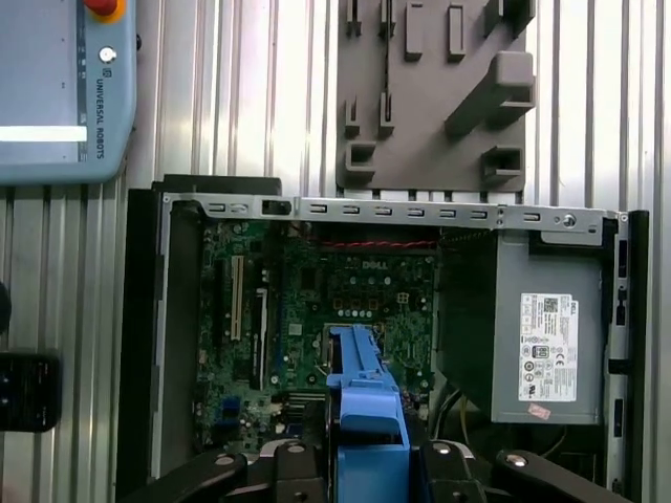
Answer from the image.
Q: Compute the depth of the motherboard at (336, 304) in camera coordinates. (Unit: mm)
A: 430 millimetres.
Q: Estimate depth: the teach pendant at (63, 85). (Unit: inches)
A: 16.4 inches.
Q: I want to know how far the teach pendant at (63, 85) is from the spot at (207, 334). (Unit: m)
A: 0.292 metres.
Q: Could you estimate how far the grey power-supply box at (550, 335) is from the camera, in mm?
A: 298 millimetres.
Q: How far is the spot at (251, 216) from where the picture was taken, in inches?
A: 11.0 inches.
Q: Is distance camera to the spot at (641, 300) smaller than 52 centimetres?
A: Yes.
